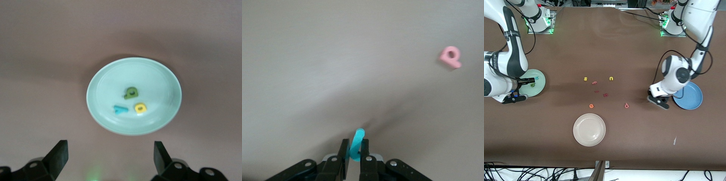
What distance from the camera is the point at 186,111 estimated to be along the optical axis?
349 millimetres

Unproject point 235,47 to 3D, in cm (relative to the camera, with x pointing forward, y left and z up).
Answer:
(26.8, -21.0, 8.1)

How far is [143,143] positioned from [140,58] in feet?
0.853

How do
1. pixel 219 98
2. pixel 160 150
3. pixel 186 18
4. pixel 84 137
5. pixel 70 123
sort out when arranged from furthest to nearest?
pixel 84 137
pixel 70 123
pixel 219 98
pixel 186 18
pixel 160 150

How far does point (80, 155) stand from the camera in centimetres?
45.4

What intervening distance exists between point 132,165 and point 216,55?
0.395 meters

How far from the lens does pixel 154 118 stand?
1.148 feet

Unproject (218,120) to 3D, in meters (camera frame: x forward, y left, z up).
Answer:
(0.361, -0.240, -0.073)

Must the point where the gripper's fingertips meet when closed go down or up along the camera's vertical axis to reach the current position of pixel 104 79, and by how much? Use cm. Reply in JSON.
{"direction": "up", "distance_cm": 8.2}

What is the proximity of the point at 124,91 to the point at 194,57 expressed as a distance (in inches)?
6.01

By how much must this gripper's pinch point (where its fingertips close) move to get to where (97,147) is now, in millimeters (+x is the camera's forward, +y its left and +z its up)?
(266, 60, -107)

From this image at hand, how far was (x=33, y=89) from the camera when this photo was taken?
329mm

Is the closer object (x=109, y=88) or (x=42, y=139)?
(x=109, y=88)

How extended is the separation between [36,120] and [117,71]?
0.259 m

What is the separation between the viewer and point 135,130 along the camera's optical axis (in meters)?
0.364

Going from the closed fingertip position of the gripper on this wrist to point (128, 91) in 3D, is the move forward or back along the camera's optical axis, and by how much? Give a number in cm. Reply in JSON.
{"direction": "forward", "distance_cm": 14.8}

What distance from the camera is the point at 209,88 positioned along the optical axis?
31.5cm

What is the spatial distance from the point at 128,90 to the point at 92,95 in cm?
7.8

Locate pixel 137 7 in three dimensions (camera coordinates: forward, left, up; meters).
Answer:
(0.239, -0.025, 0.137)

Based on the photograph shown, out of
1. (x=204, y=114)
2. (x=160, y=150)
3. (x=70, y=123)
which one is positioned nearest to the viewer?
(x=160, y=150)

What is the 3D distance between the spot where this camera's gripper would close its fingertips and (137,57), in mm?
156

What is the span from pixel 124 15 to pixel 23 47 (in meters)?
0.202

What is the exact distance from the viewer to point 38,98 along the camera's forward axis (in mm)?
343

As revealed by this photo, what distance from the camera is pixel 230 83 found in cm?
30.7

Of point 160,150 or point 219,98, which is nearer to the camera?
point 160,150

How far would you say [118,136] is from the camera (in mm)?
403

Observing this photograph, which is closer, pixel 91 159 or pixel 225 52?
pixel 225 52
